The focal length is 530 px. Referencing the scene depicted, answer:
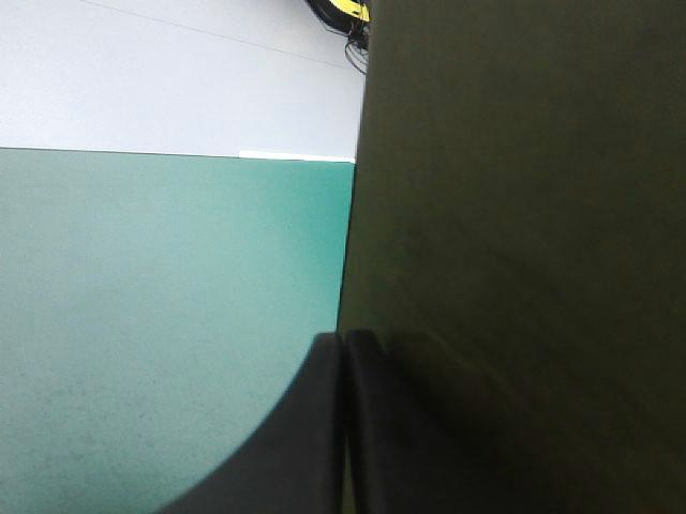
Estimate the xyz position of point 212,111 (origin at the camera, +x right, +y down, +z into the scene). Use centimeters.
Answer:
(-19.6, -18.6, 83.0)

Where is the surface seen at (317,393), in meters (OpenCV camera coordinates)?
(-0.003, 0.027, 0.088)

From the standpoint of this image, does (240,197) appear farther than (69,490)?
Yes

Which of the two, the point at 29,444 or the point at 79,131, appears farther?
the point at 79,131

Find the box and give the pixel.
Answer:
(524,246)

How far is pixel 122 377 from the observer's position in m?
0.477

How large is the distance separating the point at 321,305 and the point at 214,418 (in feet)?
0.758

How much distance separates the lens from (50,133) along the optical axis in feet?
1.967

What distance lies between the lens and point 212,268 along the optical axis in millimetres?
627

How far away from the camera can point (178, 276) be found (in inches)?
23.10

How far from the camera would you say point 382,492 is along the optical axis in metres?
0.061

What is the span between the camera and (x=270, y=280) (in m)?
0.675

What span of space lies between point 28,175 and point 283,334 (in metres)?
0.322

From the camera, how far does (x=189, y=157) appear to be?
0.730 m

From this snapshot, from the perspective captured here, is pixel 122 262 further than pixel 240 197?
No

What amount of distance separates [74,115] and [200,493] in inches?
26.50

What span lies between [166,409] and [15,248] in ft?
0.666

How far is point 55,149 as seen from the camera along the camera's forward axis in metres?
0.592
